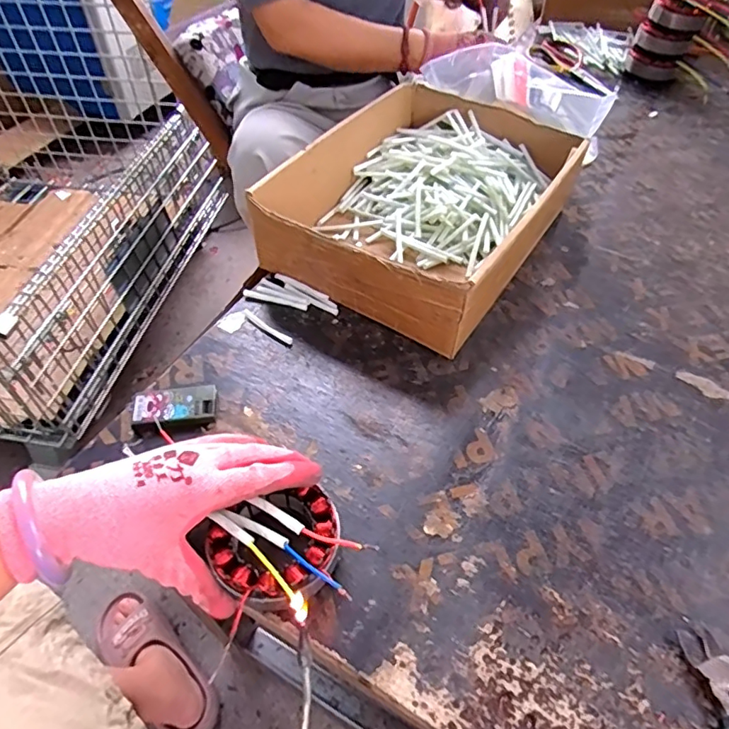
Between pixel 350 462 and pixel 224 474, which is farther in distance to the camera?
pixel 350 462

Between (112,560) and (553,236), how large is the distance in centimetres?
55.0

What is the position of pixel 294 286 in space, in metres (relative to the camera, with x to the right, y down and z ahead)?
(-0.072, -0.080, 0.542)

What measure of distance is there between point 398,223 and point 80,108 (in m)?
1.11

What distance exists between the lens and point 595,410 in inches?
18.30

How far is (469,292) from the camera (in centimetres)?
43.3

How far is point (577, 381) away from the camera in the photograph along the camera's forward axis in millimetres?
485

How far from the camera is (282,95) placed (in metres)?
0.90

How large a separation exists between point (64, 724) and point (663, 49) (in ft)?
3.89

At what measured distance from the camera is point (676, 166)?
72.5 cm

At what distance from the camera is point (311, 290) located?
1.752ft

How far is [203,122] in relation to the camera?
1125 mm

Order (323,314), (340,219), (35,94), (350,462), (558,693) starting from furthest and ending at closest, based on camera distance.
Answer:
(35,94) → (340,219) → (323,314) → (350,462) → (558,693)

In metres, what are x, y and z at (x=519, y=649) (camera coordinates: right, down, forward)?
(0.100, 0.184, 0.342)

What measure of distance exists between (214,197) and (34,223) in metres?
0.49

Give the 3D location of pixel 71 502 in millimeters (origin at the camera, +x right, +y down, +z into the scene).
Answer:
(-165, 78, 298)

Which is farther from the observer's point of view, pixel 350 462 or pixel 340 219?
pixel 340 219

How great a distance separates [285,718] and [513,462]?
622 millimetres

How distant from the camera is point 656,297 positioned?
1.837ft

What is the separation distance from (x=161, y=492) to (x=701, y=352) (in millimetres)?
495

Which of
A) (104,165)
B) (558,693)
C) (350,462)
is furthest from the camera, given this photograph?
(104,165)

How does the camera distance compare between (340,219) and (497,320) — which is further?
(340,219)

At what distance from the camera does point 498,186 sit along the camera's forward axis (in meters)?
0.60
